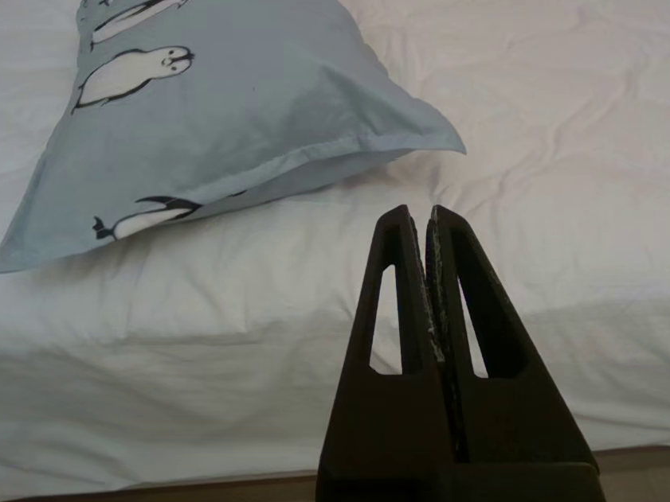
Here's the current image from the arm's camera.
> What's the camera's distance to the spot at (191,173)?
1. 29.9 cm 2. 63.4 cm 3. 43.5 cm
3. 43.5 cm
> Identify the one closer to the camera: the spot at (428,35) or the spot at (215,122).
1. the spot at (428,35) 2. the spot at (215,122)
2. the spot at (215,122)
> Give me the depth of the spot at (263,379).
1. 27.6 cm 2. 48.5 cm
2. 48.5 cm
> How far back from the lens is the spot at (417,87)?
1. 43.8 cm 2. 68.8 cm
2. 68.8 cm
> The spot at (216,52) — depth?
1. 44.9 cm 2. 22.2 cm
1. 44.9 cm
